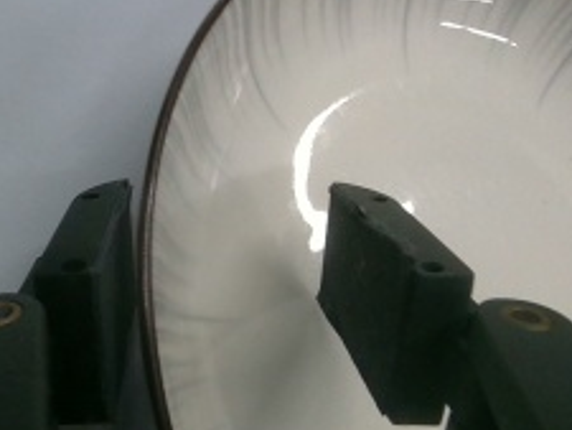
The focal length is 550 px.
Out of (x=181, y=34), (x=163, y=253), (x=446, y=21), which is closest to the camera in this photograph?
(x=163, y=253)

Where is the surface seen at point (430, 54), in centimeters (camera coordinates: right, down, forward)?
(3.5, -4.0, 14.8)

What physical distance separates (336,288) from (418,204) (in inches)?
1.95

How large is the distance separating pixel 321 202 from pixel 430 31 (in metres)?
0.057

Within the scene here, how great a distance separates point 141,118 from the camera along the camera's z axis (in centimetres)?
11.7

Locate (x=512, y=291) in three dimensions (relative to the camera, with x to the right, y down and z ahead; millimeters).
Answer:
(53, 18, 141)

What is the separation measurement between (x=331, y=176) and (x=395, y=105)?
0.093ft

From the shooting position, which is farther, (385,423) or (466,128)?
(466,128)

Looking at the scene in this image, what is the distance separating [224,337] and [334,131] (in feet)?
0.180

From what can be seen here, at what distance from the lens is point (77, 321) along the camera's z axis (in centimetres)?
6.6

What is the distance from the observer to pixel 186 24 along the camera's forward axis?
0.130 m

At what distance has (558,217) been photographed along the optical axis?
0.515ft

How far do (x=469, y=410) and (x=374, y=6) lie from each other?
98 millimetres

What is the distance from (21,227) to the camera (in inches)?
3.82

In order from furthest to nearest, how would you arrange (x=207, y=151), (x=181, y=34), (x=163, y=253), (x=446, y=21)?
(x=446, y=21), (x=181, y=34), (x=207, y=151), (x=163, y=253)

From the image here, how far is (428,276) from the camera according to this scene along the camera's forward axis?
0.230 ft

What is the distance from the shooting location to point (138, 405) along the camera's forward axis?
0.313 ft

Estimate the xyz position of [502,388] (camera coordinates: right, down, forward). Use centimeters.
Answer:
(2.2, 1.8, 5.9)

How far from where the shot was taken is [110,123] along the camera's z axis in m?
0.113

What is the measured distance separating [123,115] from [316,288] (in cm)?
5.4

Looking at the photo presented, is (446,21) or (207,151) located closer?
(207,151)

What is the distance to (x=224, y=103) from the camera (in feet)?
0.346

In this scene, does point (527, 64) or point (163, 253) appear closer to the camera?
point (163, 253)
